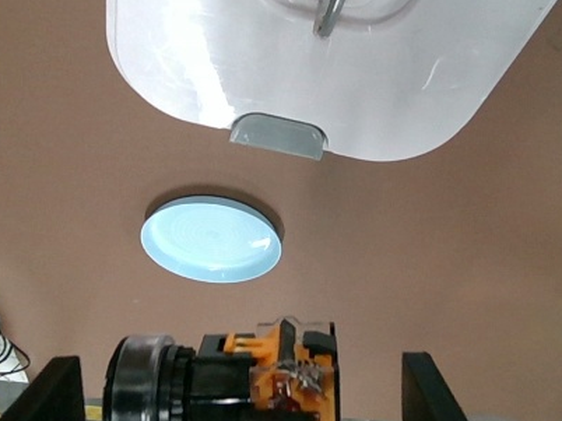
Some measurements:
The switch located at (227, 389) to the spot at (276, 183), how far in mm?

442 mm

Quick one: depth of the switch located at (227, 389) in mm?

207 mm

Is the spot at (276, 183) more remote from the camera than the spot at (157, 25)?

yes

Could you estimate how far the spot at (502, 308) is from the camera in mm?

845 mm

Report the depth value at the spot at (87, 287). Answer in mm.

867 mm

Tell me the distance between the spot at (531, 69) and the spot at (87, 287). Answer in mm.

705 mm

